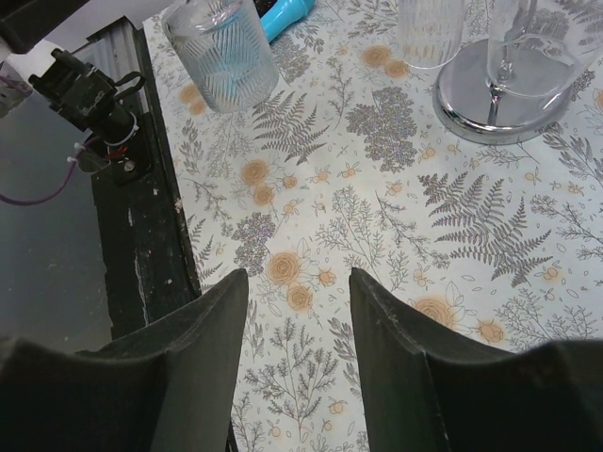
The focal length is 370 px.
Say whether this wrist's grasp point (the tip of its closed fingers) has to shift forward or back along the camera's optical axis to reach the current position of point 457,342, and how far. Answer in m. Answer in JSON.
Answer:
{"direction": "back", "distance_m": 0.072}

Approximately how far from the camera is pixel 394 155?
452mm

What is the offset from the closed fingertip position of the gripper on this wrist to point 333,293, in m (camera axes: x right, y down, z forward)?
(0.036, 0.051, 0.262)

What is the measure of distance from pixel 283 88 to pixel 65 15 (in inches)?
13.20

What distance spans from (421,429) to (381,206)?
378 millimetres

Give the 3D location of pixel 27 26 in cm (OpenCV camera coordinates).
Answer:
(-17.7, -13.1, 23.7)

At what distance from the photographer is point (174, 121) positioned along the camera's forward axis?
59.2cm

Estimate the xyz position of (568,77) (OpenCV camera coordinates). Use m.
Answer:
(0.291, -0.166, 0.399)

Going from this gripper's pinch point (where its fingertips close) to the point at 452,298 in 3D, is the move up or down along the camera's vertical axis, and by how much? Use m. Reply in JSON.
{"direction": "down", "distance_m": 0.049}

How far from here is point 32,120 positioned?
0.720 metres

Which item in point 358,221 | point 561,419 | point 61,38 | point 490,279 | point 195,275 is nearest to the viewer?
point 561,419

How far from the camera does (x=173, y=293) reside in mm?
474

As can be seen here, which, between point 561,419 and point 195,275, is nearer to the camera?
point 561,419

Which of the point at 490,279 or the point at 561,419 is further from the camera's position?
the point at 490,279

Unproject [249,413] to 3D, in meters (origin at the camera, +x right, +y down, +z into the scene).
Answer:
(-0.056, 0.195, 0.389)

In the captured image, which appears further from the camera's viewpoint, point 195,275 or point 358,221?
point 195,275

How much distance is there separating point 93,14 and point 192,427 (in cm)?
88.9

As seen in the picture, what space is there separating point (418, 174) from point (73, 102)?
1.522ft

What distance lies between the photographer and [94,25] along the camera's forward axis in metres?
0.741

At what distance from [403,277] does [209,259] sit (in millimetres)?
241

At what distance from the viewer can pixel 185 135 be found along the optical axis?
0.573 metres

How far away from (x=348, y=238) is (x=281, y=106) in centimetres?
23.2

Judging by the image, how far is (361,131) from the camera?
18.85 inches

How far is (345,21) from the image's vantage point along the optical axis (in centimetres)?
56.2

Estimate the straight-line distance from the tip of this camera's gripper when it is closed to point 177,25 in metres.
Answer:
0.203

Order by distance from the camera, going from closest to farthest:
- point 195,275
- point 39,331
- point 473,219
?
1. point 473,219
2. point 195,275
3. point 39,331

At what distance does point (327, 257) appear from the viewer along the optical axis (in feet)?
1.405
